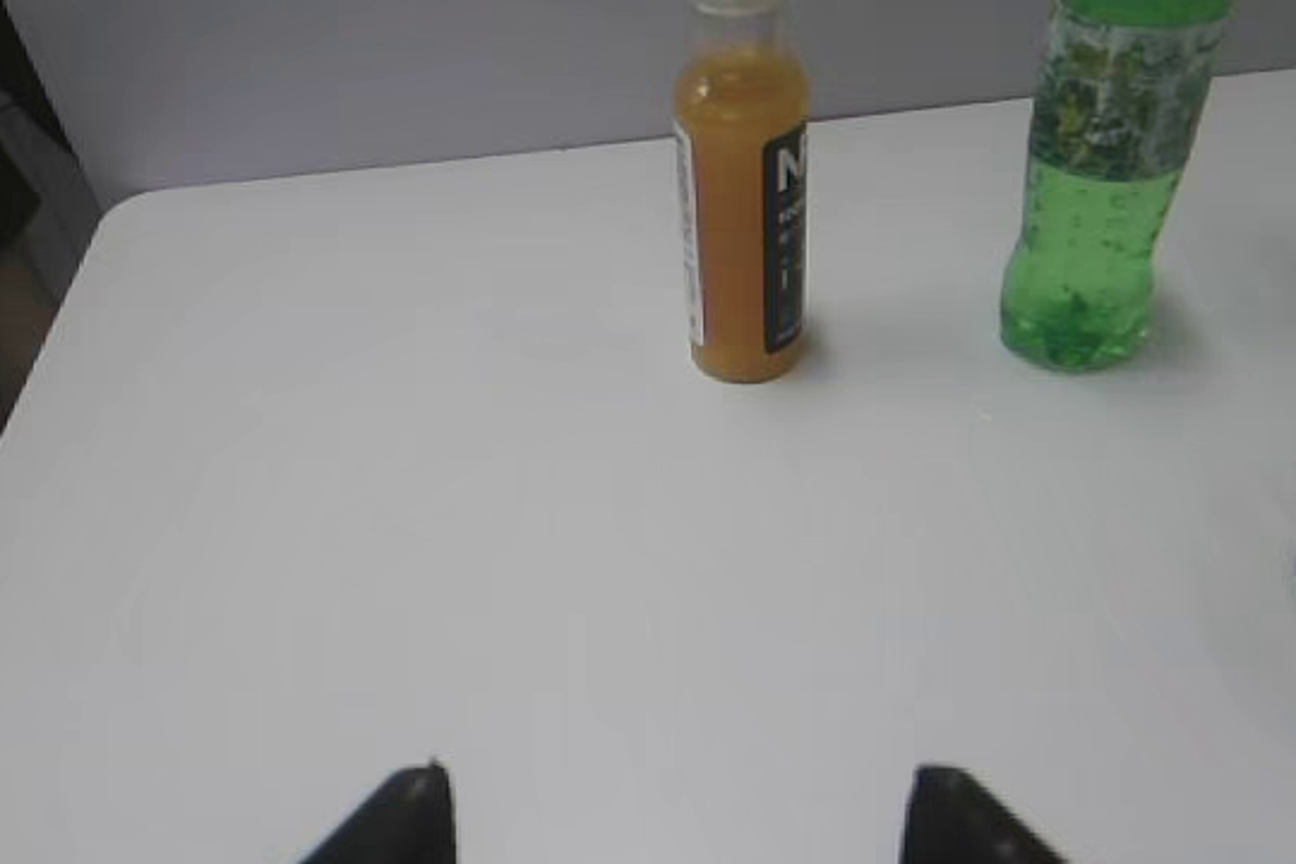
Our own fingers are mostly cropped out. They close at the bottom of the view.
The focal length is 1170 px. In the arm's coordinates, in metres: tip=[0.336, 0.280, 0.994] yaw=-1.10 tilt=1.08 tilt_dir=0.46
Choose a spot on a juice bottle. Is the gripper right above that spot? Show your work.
Juice bottle: pixel (740, 205)
Going straight down, the gripper lands: below the image
Offset right in the image: about 0.030 m
Offset up in the image: about 0.316 m
Image right, in the arm's axes = (cos(yaw), sin(yaw)) = (cos(-1.10), sin(-1.10)) = (0.454, -0.891)
Image up, in the arm's axes = (-sin(yaw), cos(yaw)) = (0.891, 0.454)
Move = offset right * image right + offset up * image up = 0.030 * (0.454, -0.891) + 0.316 * (0.891, 0.454) = (0.295, 0.117) m
Goal = tip + move = (0.336, 0.280) + (0.295, 0.117) = (0.631, 0.397) m
Length of the move = sqrt(0.295^2 + 0.117^2) = 0.317 m
Lined up (within 0.02 m)? 0.317 >= 0.02, so no
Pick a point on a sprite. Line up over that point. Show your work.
Sprite: pixel (1100, 190)
Going straight down, the gripper lands: below the image
Offset right in the image: about 0.153 m
Offset up in the image: about 0.310 m
Image right, in the arm's axes = (cos(yaw), sin(yaw)) = (cos(-1.10), sin(-1.10)) = (0.454, -0.891)
Image up, in the arm's axes = (-sin(yaw), cos(yaw)) = (0.891, 0.454)
Move = offset right * image right + offset up * image up = 0.153 * (0.454, -0.891) + 0.310 * (0.891, 0.454) = (0.346, 0.004) m
Goal = tip + move = (0.336, 0.280) + (0.346, 0.004) = (0.682, 0.284) m
Length of the move = sqrt(0.346^2 + 0.004^2) = 0.346 m
Lined up already (within 0.02 m)? 0.346 >= 0.02, so no
